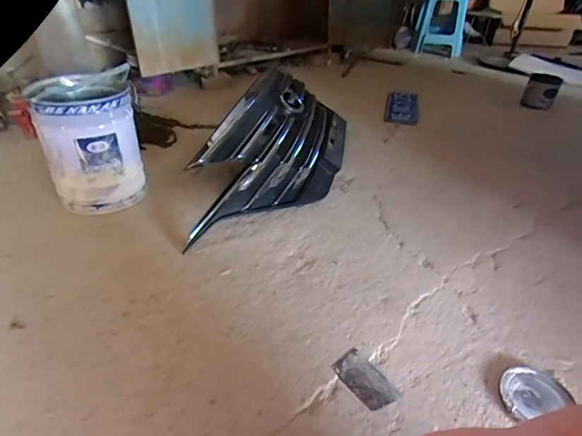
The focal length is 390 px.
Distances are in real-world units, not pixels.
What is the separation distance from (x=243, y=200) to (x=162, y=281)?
0.32 metres

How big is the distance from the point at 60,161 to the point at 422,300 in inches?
41.20

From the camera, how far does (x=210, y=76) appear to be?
2.32 meters

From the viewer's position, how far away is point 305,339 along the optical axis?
2.766ft

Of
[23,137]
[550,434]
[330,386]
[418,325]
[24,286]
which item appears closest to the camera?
[550,434]

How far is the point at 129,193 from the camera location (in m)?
1.23

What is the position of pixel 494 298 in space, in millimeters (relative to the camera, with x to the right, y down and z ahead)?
(512, 202, 992)

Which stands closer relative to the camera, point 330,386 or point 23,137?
point 330,386

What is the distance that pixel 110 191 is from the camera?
1.18 meters

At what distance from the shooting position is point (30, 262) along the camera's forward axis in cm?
102.7

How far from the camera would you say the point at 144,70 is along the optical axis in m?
1.94

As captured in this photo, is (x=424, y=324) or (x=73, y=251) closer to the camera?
(x=424, y=324)

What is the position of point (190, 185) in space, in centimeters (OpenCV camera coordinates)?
(-33.1, -10.8, 129.4)

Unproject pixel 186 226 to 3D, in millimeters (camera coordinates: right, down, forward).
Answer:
(-311, 24, 1166)

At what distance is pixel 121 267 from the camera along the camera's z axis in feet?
3.35

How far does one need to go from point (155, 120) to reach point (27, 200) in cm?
69.4

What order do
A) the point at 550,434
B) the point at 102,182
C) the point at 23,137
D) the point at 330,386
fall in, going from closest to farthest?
1. the point at 550,434
2. the point at 330,386
3. the point at 102,182
4. the point at 23,137

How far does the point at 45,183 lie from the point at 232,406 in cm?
96.5

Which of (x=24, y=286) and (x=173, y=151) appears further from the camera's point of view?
(x=173, y=151)

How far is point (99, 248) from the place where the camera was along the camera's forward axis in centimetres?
106.7

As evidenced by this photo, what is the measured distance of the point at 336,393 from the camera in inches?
29.57

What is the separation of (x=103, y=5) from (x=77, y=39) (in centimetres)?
74.3

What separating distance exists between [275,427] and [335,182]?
0.88 m
